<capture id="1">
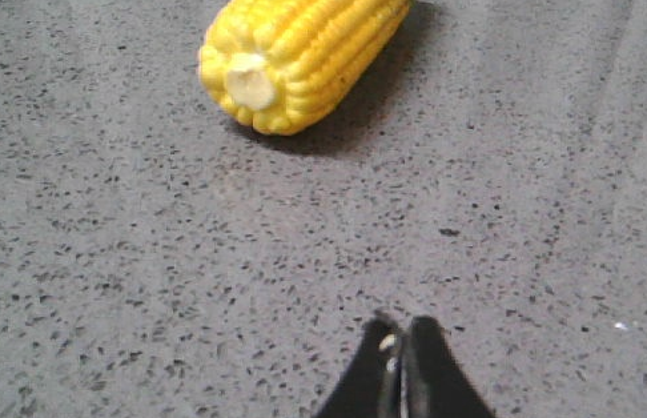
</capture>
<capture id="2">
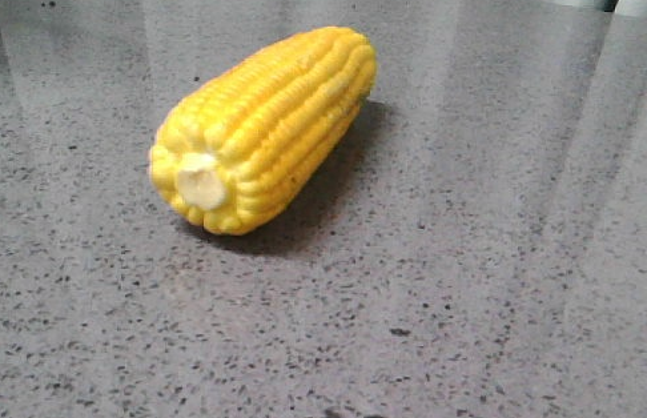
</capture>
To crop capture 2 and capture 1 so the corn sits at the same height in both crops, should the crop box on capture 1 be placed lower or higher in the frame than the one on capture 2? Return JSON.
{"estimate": "higher"}
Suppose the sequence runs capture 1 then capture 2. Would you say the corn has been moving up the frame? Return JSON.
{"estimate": "no"}
